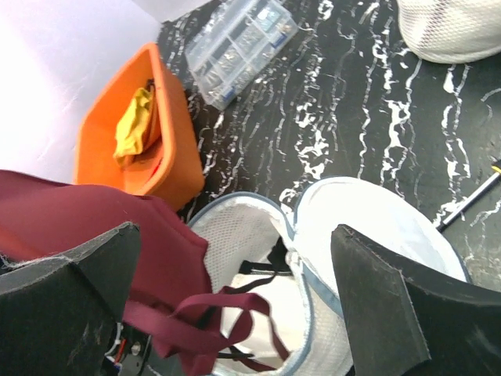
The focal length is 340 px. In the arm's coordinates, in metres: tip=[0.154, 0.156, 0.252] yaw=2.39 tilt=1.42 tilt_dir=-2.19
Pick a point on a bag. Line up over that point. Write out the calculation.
Bag: pixel (454, 30)
Spot straight below the gripper: (411, 303)
Gap right in the picture ≈ 0.110 m
Gap up in the picture ≈ 0.230 m
Picture right, in the arm's axes = (cos(yaw), sin(yaw)) = (cos(2.39), sin(2.39)) = (-0.731, 0.683)
Picture up, in the arm's axes = (-sin(yaw), cos(yaw)) = (-0.683, -0.731)
Move = gap right × picture right + gap up × picture up = 0.110 × (-0.731, 0.683) + 0.230 × (-0.683, -0.731) = (-0.237, -0.093) m
New position = tip + move = (0.154, 0.156) + (-0.237, -0.093) = (-0.083, 0.063) m
Distance to move = √((-0.237)² + (-0.093)²) = 0.255 m
Lined up before the move (within 0.02 m)? 0.255 ≥ 0.02, so no
